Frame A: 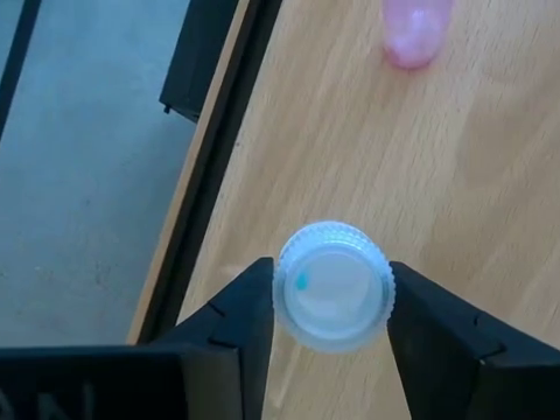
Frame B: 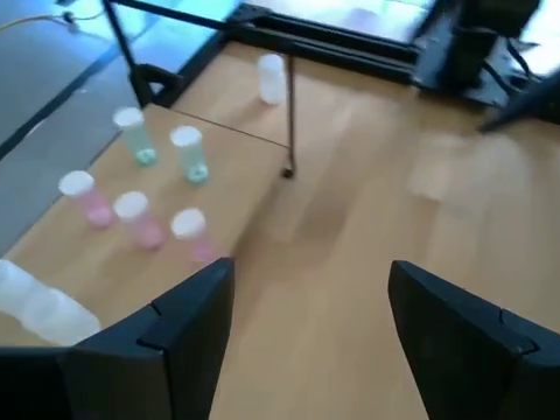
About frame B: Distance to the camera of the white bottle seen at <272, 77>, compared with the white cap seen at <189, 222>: farther.
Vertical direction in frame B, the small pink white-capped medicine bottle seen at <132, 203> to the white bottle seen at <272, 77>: up.
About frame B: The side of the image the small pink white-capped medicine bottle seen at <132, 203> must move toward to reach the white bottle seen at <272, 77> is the right.
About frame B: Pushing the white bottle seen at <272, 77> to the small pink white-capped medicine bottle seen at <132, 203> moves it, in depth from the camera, closer
